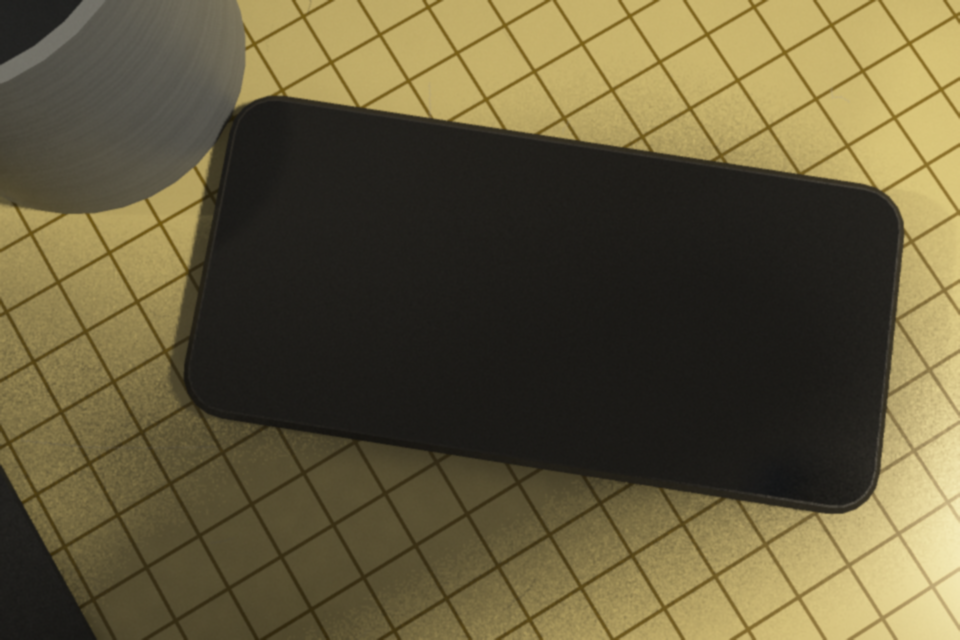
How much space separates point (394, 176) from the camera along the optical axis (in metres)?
0.239

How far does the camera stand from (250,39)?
0.252 m

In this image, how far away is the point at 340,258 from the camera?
0.237 meters

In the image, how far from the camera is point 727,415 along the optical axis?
9.14 inches

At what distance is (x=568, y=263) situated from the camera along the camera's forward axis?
0.777 ft

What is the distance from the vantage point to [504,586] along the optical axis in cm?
23.5

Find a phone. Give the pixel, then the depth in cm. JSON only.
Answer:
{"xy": [549, 304], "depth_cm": 23.5}

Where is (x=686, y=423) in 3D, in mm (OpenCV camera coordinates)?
(46, 23, 232)

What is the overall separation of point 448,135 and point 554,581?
10.5cm

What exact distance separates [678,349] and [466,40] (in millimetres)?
91

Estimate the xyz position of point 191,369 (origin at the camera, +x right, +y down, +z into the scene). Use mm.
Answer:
(-65, 11, 233)

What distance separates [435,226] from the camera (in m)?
0.238

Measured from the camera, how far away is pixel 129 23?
184mm

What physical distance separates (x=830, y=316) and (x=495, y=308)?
0.076 m

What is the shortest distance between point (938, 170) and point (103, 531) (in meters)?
0.213
